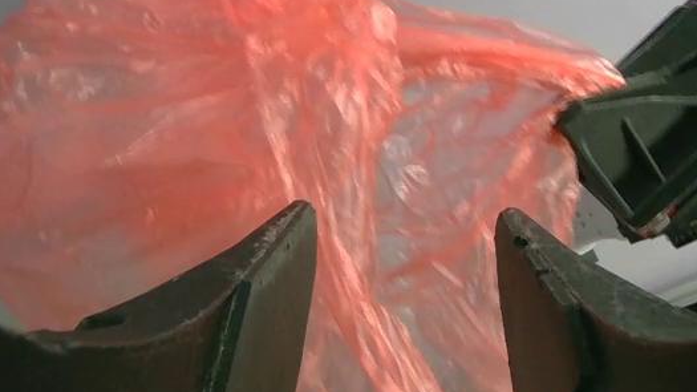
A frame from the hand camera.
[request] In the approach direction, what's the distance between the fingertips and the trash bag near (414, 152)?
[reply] About 50 millimetres.
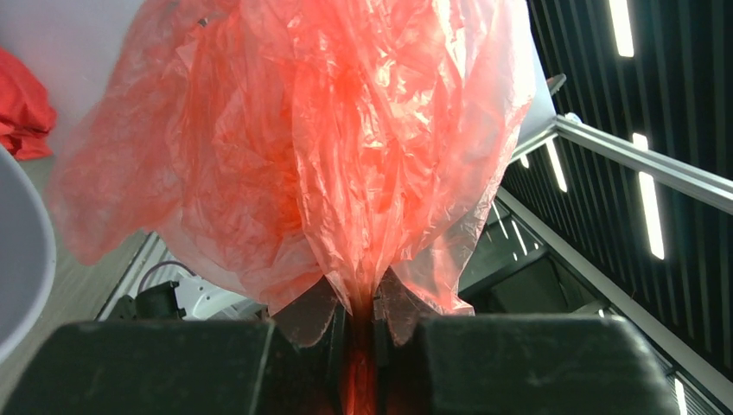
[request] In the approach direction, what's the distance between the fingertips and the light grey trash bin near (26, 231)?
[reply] About 84 millimetres.
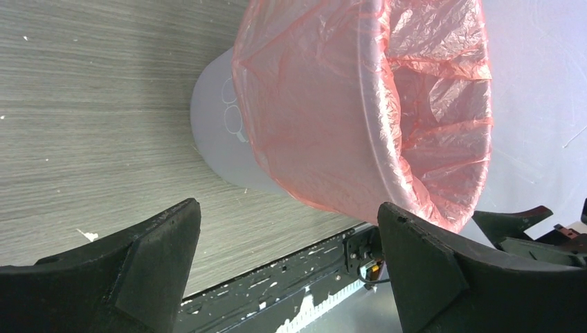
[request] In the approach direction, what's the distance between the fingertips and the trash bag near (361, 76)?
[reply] About 58 millimetres.
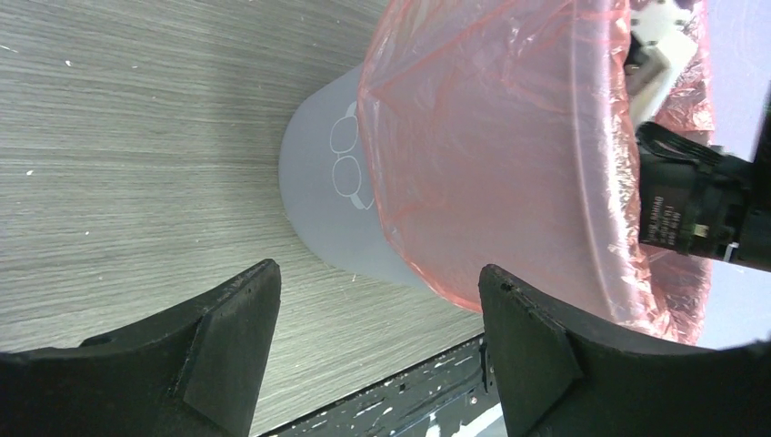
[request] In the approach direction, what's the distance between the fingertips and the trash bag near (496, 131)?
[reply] About 50 millimetres.
